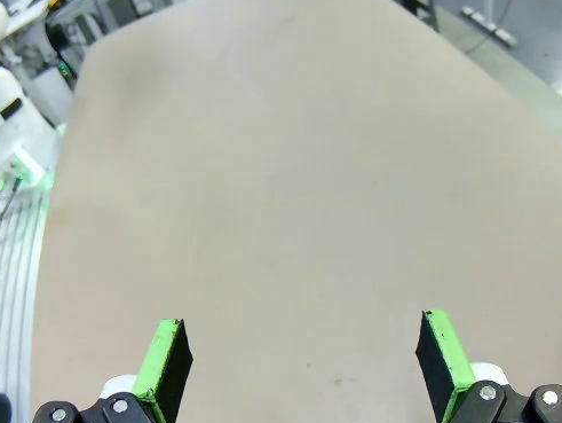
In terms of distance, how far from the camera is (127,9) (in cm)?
212.8

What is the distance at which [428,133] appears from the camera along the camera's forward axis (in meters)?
0.422

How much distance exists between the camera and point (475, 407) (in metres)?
0.079

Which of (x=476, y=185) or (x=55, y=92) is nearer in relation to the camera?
(x=476, y=185)

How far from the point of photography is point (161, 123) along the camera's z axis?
0.561m

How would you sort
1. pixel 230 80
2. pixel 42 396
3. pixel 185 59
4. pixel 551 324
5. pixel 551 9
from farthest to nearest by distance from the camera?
pixel 551 9
pixel 185 59
pixel 230 80
pixel 42 396
pixel 551 324

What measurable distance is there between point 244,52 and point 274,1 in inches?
7.75

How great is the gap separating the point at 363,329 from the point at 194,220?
210 millimetres

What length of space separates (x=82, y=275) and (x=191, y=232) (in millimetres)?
135

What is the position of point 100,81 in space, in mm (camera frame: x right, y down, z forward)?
(-342, -246, 715)

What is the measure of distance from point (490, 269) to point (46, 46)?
249.5cm

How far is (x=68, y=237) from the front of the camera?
463 millimetres

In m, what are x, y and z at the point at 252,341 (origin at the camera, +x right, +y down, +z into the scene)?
(-0.023, 0.104, 0.326)

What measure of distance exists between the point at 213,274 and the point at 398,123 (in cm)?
25.6

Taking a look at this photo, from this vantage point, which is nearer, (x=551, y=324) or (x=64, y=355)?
(x=551, y=324)

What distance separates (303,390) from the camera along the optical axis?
29.0 cm

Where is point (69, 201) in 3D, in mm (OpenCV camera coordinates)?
(-282, -14, 509)

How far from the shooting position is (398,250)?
0.344m

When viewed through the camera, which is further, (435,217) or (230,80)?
(230,80)

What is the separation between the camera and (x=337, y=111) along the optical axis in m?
0.481

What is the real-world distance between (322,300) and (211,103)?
1.119ft

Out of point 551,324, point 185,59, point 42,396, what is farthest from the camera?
point 185,59

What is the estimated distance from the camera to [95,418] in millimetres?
87
